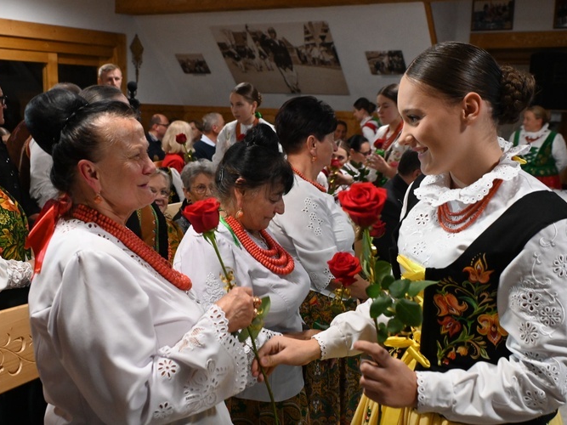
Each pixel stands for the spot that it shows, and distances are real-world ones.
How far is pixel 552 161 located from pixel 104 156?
677 centimetres

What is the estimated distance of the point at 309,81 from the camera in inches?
354

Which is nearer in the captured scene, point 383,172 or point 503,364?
point 503,364

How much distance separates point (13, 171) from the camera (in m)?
3.23

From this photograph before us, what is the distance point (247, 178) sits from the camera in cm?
206

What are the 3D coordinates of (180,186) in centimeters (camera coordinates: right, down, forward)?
(-76, -19, 443)

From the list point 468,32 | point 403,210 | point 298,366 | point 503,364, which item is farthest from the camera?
point 468,32

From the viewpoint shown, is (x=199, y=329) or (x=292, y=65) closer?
(x=199, y=329)

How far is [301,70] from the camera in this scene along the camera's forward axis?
29.1ft

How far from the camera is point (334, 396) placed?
2.41 metres

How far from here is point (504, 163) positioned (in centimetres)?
137

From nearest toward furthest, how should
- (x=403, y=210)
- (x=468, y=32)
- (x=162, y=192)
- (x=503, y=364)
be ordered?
(x=503, y=364) → (x=403, y=210) → (x=162, y=192) → (x=468, y=32)

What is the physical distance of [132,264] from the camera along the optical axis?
1.33 metres

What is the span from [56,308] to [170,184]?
9.17 ft

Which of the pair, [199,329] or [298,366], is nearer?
[199,329]

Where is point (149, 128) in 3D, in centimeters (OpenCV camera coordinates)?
(-210, -131, 944)

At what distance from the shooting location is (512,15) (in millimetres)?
7988

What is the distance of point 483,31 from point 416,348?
7663mm

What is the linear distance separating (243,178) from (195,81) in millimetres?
8248

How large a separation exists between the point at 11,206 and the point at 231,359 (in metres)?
1.56

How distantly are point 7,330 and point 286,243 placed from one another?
106 cm

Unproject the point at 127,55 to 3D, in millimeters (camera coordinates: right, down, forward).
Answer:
(-2390, -2397, 9212)

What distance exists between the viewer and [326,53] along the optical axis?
8.41 metres
